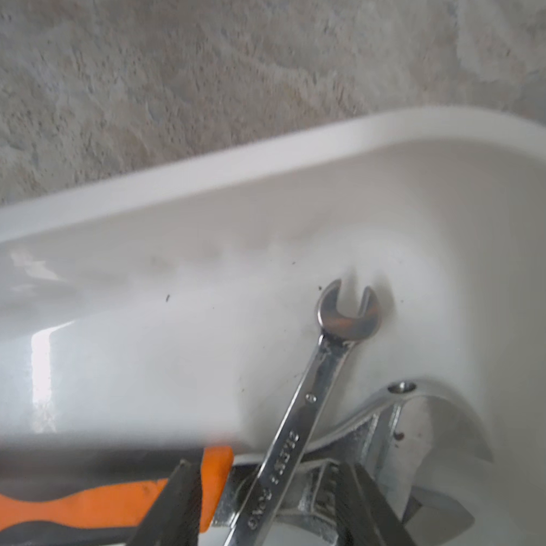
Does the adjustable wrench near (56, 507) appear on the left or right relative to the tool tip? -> Looks like left.
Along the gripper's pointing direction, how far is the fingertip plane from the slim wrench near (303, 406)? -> About 0.026 meters.
